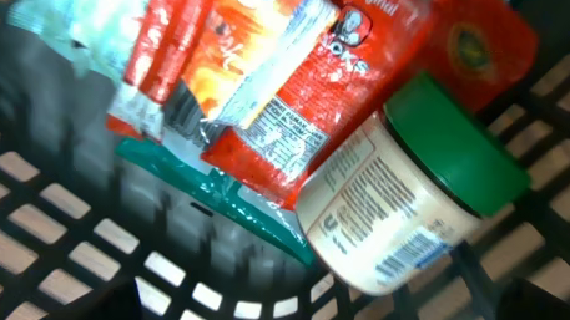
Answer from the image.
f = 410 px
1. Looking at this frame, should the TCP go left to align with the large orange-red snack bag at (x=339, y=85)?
no
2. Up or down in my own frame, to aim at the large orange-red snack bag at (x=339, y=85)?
up
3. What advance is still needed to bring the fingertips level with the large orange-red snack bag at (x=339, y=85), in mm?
116 mm
